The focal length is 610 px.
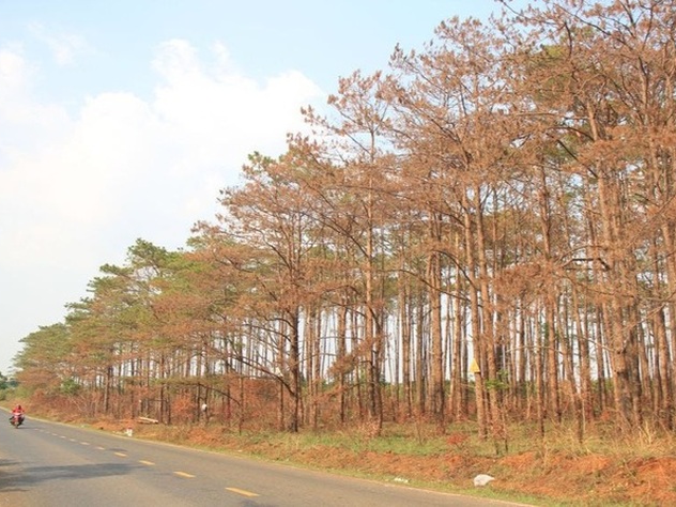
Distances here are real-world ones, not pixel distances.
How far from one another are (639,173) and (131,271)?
130ft

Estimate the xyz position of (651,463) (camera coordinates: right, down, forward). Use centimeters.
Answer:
(568, 380, 1112)

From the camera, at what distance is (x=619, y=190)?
714 inches

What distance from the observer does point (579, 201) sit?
1013 inches

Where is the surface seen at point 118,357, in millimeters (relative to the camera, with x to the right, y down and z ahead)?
(-14647, 6947, 40478)

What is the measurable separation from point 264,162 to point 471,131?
1171 centimetres

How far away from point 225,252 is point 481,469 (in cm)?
1576

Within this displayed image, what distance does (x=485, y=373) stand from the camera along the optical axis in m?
24.9

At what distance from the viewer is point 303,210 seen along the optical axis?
2498 centimetres

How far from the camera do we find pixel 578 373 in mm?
23836

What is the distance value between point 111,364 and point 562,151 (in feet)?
150

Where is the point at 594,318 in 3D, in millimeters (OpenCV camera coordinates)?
(16824, 4251, 40305)

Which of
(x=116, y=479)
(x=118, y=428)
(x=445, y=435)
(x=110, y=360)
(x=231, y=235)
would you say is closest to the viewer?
(x=116, y=479)

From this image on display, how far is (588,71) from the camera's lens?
1468 centimetres

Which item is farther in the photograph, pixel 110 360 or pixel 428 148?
pixel 110 360

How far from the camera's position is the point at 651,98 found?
1464 cm

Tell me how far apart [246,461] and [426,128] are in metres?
11.5

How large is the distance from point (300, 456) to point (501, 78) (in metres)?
12.7

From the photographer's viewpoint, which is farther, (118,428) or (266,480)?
(118,428)

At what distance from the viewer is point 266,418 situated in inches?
1457

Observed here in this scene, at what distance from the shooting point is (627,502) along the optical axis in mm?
10099

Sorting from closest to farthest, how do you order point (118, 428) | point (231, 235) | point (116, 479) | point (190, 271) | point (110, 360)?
point (116, 479)
point (231, 235)
point (190, 271)
point (118, 428)
point (110, 360)
